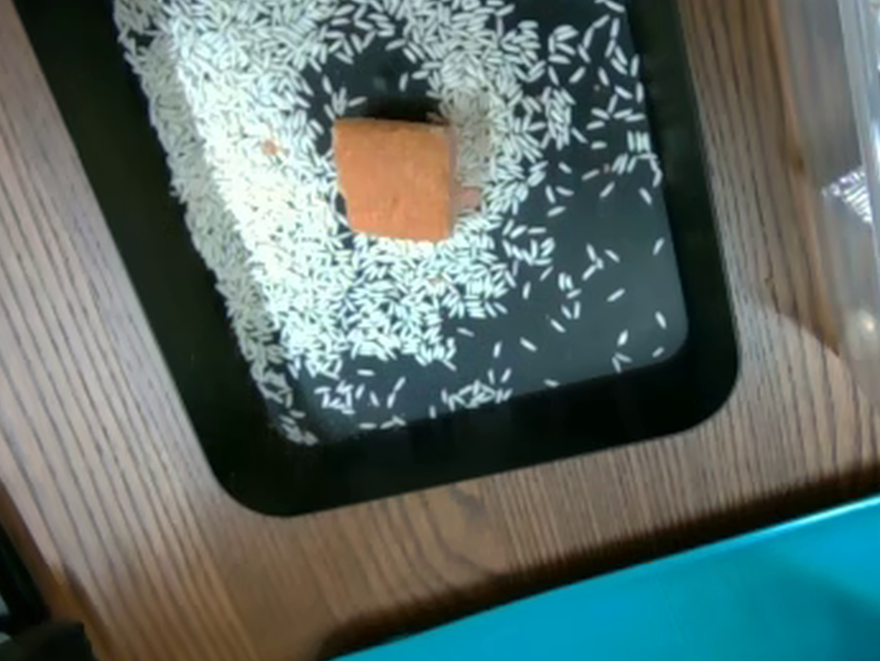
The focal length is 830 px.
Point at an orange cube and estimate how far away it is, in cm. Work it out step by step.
Position in the image: (396, 154)
Endpoints: (395, 123), (395, 238)
Span in the image = 238 - 123 = 115 px
Physical span ≈ 3.7 cm
Distance = focal length * physical span / span in the image = 830 * 3.7 / 115 = 26.7 cm
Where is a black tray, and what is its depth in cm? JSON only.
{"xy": [559, 422], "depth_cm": 30.9}
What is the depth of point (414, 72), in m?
0.28
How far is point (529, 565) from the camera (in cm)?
34.8
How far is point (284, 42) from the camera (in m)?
0.28
